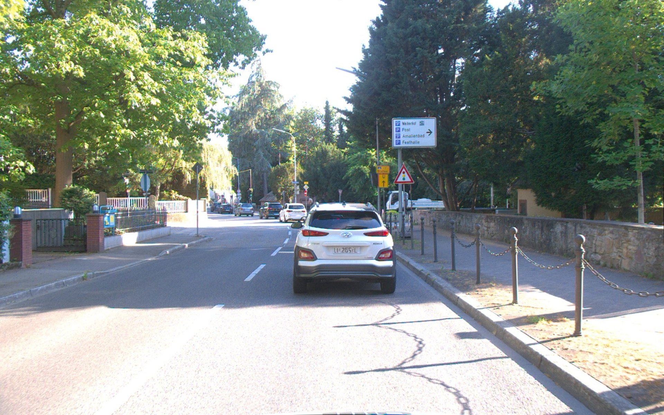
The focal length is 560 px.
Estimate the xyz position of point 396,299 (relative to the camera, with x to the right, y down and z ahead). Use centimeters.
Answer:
(98, 151, 929)

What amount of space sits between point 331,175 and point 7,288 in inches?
2341

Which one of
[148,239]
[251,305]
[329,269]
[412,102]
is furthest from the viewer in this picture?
[412,102]

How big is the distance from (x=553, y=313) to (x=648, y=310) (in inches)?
46.1

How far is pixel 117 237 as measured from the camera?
64.9ft

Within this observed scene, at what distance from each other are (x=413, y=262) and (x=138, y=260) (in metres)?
8.40

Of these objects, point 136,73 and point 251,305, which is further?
point 136,73

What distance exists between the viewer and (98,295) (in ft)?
33.4

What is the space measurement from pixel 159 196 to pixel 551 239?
35.4 m

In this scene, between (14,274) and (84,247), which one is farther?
(84,247)

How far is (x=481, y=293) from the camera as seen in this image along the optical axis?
897 centimetres

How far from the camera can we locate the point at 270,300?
9.08 m

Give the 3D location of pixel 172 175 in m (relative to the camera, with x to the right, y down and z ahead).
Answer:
(-14.25, -2.39, 48.23)

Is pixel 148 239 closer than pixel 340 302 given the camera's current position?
No

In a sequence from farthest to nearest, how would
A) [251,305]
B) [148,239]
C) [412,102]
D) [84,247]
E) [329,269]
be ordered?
[412,102] → [148,239] → [84,247] → [329,269] → [251,305]

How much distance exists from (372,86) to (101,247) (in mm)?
16426

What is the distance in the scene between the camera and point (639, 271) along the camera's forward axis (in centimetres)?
1031

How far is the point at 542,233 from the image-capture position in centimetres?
1549

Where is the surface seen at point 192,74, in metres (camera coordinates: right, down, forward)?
(-5.39, -4.59, 20.69)

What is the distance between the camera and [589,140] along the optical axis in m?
16.6

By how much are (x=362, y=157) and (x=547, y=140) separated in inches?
1900

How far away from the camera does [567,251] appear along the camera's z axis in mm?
13736

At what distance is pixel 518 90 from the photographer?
2330cm
